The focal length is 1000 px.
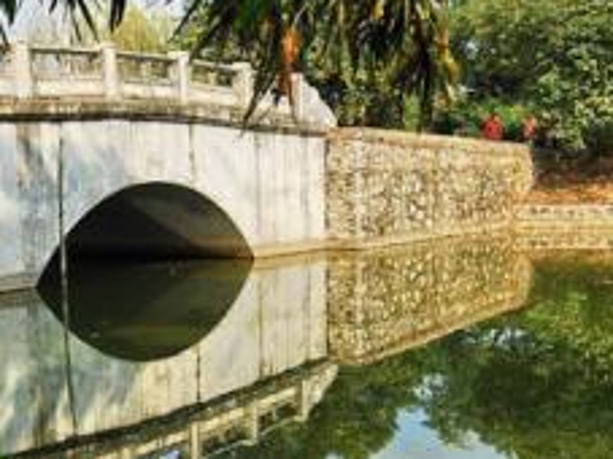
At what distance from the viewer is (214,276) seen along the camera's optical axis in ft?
46.7

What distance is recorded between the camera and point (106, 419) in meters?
6.52

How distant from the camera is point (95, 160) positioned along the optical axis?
1241 centimetres

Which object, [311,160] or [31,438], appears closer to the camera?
[31,438]

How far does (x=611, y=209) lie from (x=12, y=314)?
15.6m

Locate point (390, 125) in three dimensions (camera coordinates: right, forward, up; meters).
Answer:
(1.97, 24.19, 2.49)

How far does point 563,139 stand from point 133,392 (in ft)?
58.6

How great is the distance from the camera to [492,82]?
90.0 feet

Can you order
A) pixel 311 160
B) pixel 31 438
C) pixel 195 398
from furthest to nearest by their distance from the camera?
pixel 311 160
pixel 195 398
pixel 31 438

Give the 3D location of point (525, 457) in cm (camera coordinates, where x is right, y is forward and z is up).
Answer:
(122, 573, -128)

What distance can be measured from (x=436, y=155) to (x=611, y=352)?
11.2 metres

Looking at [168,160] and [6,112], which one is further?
[168,160]

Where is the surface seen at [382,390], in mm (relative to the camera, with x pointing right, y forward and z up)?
(561, 7612, -1215)

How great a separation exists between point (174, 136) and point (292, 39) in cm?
1224

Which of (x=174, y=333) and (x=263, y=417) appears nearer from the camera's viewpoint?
(x=263, y=417)

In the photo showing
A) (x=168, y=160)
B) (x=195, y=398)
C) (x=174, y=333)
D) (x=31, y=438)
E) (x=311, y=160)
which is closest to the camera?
(x=31, y=438)

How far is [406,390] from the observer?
7.58m

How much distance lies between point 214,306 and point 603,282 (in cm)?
538

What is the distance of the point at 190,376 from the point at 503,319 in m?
4.10

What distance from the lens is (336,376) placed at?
8011 mm

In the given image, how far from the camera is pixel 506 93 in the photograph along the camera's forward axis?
2738 centimetres

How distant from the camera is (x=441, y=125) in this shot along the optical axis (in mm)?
27436

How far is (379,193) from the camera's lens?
18.0m
